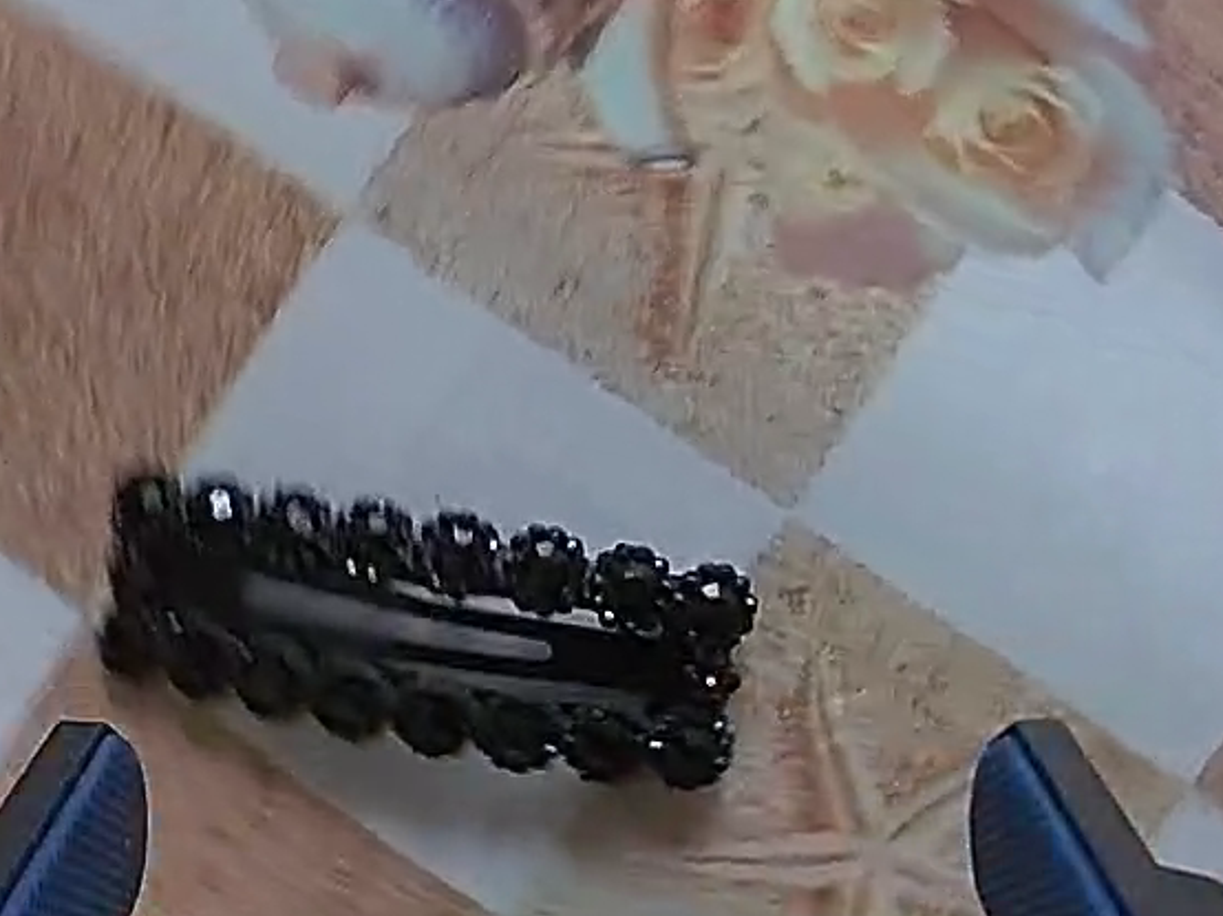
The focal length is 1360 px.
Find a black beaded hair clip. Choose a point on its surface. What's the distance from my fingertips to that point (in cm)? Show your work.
Where the fingertips would meet: at (565, 772), depth: about 12.9 cm
Black beaded hair clip: at (449, 636), depth: about 15.9 cm
Forward = object depth - fingertip depth = 15.9 - 12.9 = 3.0 cm
Right of the fingertips: about -1.3 cm
Down from the fingertips: about -0.8 cm
Distance = sqrt(forward^2 + right^2 + down^2) = sqrt(3.0^2 + (-1.3)^2 + (-0.8)^2) = 3.4 cm
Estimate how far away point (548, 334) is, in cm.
16.6
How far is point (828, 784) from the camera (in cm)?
16.2
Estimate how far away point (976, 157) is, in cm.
16.5
